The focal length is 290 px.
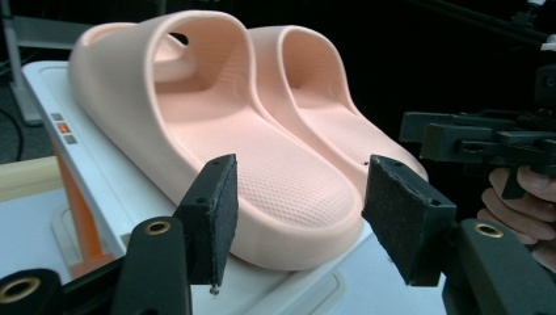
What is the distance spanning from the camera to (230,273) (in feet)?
0.42

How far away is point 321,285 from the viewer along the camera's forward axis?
1.091 ft

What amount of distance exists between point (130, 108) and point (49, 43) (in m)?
1.91

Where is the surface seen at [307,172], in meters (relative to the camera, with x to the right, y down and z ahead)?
(0.015, 0.008, 0.146)

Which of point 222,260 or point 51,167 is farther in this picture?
point 51,167

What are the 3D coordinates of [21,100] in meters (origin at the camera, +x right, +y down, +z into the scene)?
(-1.308, -0.293, 1.441)

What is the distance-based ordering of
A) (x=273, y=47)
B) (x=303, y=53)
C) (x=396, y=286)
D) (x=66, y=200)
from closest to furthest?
(x=273, y=47) → (x=303, y=53) → (x=66, y=200) → (x=396, y=286)

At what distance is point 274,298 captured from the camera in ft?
0.40

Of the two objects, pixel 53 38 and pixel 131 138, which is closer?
pixel 131 138

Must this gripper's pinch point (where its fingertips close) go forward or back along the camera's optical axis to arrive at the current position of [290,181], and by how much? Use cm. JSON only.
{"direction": "forward", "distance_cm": 2.2}

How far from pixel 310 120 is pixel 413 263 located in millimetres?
155

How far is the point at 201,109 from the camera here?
0.20 metres

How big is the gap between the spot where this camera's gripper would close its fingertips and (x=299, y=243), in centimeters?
2.9

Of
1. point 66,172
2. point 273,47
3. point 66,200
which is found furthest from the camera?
point 66,200

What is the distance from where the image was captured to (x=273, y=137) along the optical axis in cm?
17.7

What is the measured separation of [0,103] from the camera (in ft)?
4.70

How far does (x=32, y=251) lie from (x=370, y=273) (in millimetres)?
383

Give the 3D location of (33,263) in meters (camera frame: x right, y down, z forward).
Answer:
(-0.228, 0.098, 0.264)

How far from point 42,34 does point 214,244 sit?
2013 millimetres

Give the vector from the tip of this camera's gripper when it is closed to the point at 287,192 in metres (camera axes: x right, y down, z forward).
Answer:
(-0.005, 0.008, 0.016)

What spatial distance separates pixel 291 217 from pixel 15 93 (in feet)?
6.44

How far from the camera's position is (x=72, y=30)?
1.59 meters

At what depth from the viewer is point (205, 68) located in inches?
9.44

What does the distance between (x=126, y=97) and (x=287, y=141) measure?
0.308 feet

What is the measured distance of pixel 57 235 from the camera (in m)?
0.28

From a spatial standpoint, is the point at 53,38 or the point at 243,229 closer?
the point at 243,229

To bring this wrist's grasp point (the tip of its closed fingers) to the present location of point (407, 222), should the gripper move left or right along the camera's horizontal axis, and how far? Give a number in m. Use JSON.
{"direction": "right", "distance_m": 0.025}
